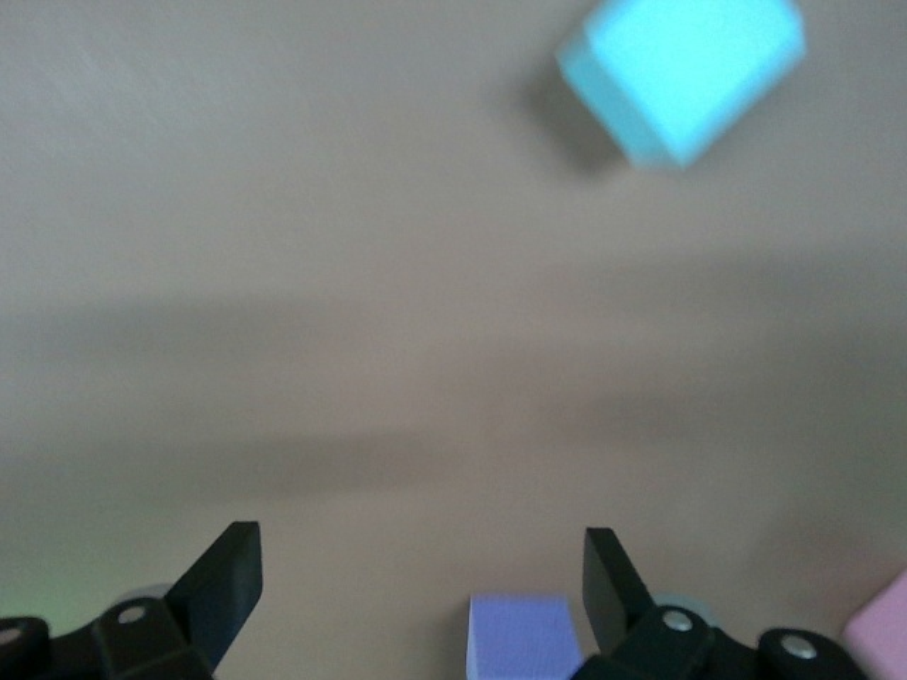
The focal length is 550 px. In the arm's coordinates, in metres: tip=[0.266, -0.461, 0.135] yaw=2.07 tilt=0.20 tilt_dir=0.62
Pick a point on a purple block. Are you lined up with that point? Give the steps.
Purple block: pixel (522, 638)
Spot straight below the gripper: (431, 384)
Error right in the image ≈ 0.048 m
Error up in the image ≈ -0.149 m
Image right, in the arm's axes = (cos(yaw), sin(yaw)) = (cos(2.07), sin(2.07)) = (-0.479, 0.878)
Image up, in the arm's axes = (-sin(yaw), cos(yaw)) = (-0.878, -0.479)
Move = error right × image right + error up × image up = 0.048 × (-0.479, 0.878) + (-0.149) × (-0.878, -0.479) = (0.108, 0.114) m
Target = tip + move = (0.266, -0.461) + (0.108, 0.114) = (0.374, -0.347) m
Length of the move = √(0.108² + 0.114²) = 0.157 m
Lined up (within 0.02 m)? 0.157 ≥ 0.02, so no
